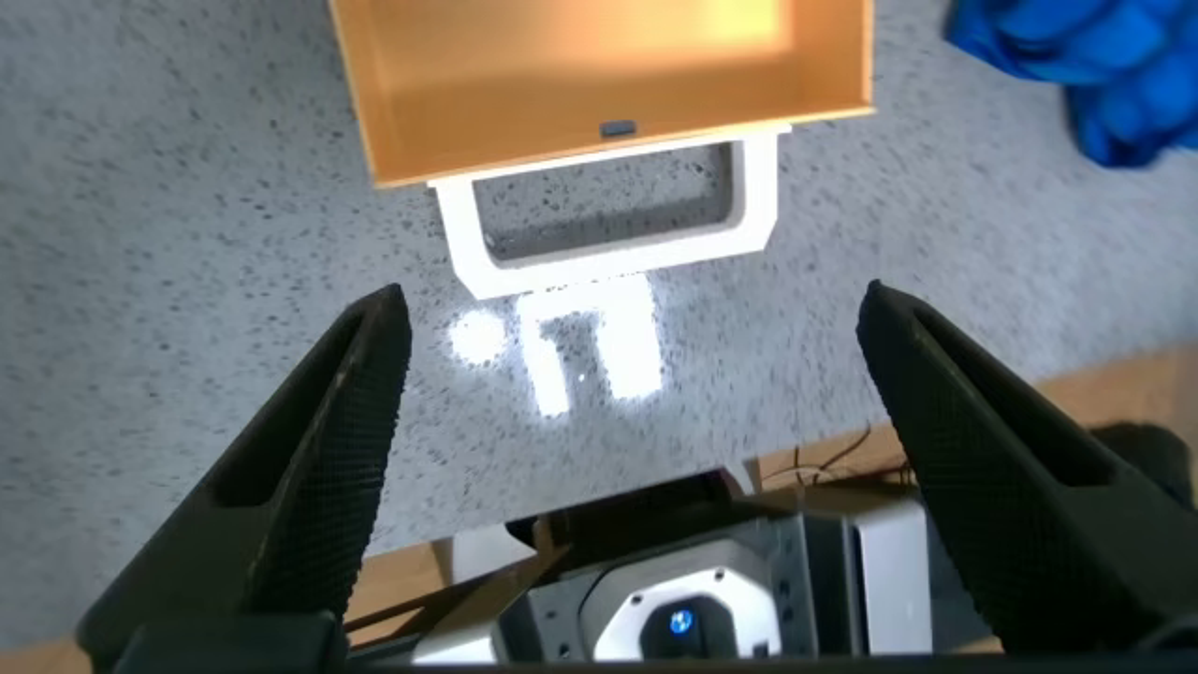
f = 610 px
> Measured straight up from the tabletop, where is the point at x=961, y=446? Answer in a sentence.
The point at x=961, y=446 is 23 cm above the tabletop.
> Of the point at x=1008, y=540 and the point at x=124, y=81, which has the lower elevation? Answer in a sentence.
The one that's lower is the point at x=124, y=81.
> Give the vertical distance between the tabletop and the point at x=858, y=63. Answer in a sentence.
The point at x=858, y=63 is 6 cm above the tabletop.
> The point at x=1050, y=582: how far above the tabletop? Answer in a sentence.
Measured up from the tabletop, the point at x=1050, y=582 is at 24 cm.
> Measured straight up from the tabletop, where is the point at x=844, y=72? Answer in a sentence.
Measured up from the tabletop, the point at x=844, y=72 is at 5 cm.
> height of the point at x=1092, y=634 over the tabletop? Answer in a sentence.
The point at x=1092, y=634 is 25 cm above the tabletop.
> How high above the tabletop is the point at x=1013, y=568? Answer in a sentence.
Measured up from the tabletop, the point at x=1013, y=568 is at 24 cm.
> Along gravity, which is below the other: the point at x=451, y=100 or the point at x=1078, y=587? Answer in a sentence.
The one that's lower is the point at x=451, y=100.
